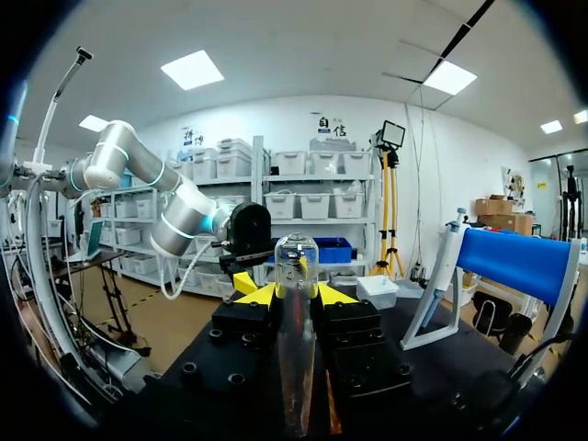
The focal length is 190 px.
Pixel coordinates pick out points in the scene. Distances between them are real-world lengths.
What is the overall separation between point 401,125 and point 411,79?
0.735 m

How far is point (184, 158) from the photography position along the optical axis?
2.428 meters

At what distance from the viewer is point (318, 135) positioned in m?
2.328

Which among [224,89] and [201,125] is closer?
[224,89]

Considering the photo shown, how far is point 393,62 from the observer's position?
1.411 m

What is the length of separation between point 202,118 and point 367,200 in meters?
2.600

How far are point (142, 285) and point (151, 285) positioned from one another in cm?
15.0

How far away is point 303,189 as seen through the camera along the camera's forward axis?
223.2cm

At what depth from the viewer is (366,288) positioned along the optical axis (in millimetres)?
523

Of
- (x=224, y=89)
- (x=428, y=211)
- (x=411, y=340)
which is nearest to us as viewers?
(x=411, y=340)

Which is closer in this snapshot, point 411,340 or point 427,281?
point 411,340

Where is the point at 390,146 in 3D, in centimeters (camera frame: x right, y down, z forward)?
(84.6, -62.4, 156.4)

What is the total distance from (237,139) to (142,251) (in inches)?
77.09

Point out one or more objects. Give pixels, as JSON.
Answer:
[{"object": "glass test tube", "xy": [296, 313]}]

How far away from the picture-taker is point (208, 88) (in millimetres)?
1941

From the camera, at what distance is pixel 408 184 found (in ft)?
7.451

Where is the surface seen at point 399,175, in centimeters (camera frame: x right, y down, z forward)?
(133.6, -52.1, 227.7)

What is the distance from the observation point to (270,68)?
1711 mm
